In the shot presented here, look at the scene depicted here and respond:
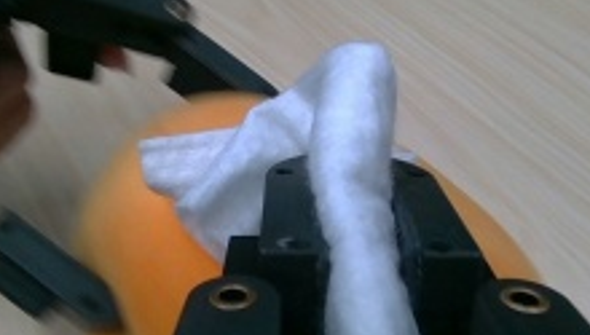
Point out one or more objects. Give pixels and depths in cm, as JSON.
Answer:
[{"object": "white wipe", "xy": [360, 172], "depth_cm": 9.0}, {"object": "plush toy", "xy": [122, 229], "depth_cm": 11.5}]

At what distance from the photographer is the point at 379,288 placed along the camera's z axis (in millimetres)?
78

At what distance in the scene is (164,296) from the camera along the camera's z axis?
10.6 centimetres

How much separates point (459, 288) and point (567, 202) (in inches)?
8.60

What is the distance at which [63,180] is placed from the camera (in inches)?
10.81

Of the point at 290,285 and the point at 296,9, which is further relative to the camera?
the point at 296,9

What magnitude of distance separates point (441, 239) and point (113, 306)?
0.069 meters

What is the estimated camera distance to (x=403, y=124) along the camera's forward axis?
0.984 feet

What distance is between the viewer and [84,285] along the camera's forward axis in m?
0.121

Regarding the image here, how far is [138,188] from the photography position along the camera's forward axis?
120 millimetres

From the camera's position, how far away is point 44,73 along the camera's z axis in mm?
328

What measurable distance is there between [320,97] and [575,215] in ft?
0.654

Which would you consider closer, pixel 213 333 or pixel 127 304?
pixel 213 333

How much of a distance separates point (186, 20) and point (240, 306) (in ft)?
0.400

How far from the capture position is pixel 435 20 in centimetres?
35.9

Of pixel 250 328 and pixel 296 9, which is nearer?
pixel 250 328

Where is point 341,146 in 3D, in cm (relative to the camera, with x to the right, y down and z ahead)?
(0.7, -0.3, 9.2)

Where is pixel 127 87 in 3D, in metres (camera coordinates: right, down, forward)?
(-0.092, -0.044, 0.319)
